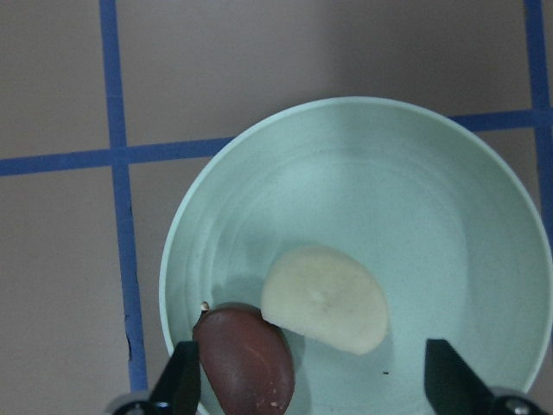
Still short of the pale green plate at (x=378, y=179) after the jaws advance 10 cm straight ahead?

no

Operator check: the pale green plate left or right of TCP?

right

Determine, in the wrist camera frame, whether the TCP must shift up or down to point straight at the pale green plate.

up

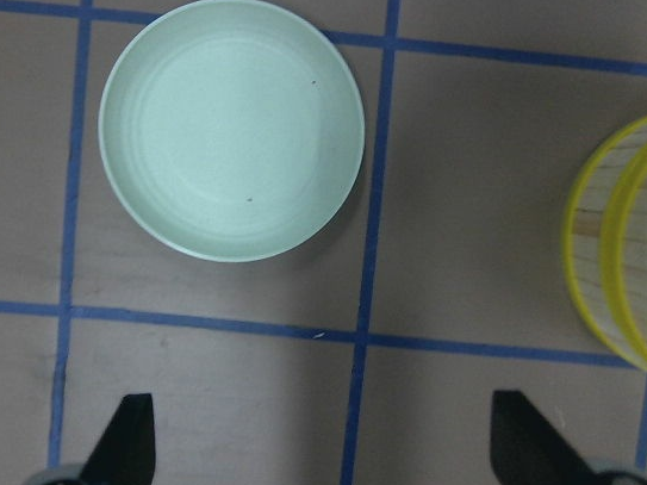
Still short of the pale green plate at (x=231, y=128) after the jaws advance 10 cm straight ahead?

yes

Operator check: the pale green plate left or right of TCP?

left

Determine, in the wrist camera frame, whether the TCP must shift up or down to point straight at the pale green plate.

up

